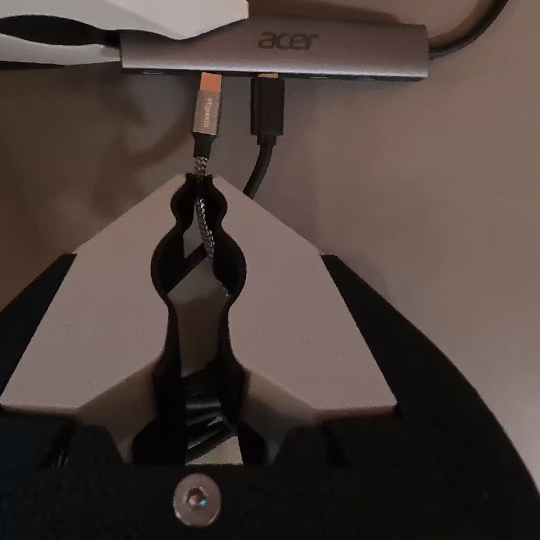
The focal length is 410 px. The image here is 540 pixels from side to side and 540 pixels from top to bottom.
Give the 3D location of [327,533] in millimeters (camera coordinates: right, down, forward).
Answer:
(6, 29, 54)

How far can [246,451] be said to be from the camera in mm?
199

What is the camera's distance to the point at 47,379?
6.6cm

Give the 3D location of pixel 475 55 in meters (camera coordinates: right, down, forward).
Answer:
(0.083, -0.091, 0.178)

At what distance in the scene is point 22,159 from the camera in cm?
16.6

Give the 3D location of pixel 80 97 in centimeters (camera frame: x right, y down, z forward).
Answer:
(-8.6, -7.7, 16.4)

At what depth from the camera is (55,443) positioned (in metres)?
0.06

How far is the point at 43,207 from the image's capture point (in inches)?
6.74

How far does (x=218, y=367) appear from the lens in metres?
0.19

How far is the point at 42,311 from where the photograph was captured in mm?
77

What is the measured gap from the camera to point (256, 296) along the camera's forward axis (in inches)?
3.44

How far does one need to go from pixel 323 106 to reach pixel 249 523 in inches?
6.33

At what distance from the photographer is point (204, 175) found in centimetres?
13.4
